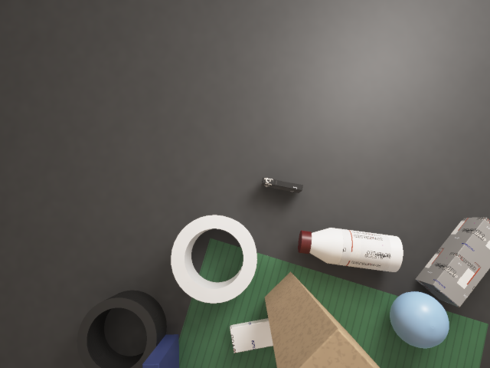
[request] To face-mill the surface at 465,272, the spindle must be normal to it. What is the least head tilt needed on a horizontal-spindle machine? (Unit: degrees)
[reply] 90
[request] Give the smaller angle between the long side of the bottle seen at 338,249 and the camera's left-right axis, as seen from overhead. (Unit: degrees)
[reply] 7
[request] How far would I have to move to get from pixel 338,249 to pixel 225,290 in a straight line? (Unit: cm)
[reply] 15.3
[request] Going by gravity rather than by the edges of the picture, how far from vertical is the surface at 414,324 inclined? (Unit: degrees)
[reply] 56
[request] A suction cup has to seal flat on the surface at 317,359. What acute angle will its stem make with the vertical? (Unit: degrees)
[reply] 1
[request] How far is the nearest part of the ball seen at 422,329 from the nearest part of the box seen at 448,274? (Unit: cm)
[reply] 1.0
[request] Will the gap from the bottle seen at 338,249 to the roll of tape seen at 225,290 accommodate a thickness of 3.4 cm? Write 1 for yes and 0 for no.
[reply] 1
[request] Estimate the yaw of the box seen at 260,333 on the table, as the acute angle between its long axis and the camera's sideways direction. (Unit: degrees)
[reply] 11
